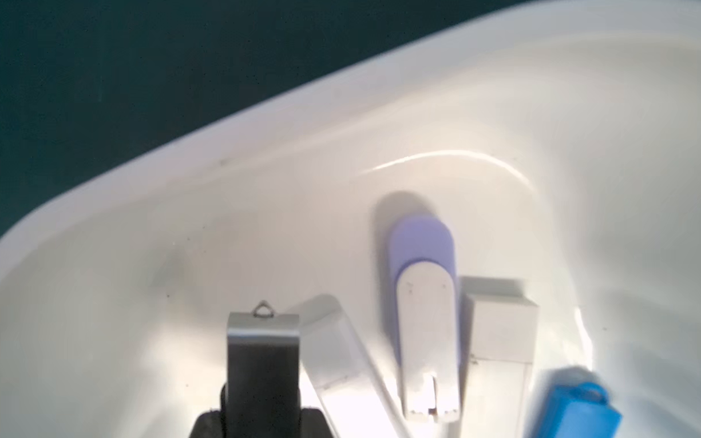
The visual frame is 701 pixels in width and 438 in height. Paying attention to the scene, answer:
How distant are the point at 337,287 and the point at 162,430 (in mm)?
77

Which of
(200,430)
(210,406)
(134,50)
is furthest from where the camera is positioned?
(210,406)

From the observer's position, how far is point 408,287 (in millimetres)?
126

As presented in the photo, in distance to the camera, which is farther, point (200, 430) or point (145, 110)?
point (145, 110)

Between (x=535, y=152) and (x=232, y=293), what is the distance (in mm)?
99

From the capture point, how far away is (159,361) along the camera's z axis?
0.128m

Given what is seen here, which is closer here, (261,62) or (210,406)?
(261,62)

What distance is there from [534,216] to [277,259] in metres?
0.076

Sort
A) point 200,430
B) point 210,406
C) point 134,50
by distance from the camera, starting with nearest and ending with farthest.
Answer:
point 200,430, point 134,50, point 210,406

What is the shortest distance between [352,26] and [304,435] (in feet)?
0.332

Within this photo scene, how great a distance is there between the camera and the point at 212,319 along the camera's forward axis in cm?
12.9

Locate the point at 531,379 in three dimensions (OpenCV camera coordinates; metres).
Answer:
(0.053, 0.045, 0.135)

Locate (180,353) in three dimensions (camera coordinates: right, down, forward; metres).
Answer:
(-0.060, 0.045, 0.130)

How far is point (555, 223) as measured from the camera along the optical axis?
123mm

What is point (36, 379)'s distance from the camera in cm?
8.0

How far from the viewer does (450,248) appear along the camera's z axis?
125 mm

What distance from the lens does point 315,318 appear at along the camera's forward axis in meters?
0.130

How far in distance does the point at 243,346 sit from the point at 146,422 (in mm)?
73

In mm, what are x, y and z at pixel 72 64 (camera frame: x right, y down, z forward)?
(-94, -49, 111)

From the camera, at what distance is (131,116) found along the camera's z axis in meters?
0.116

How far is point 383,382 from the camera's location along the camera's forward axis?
0.445 feet

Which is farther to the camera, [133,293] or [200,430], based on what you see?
[133,293]
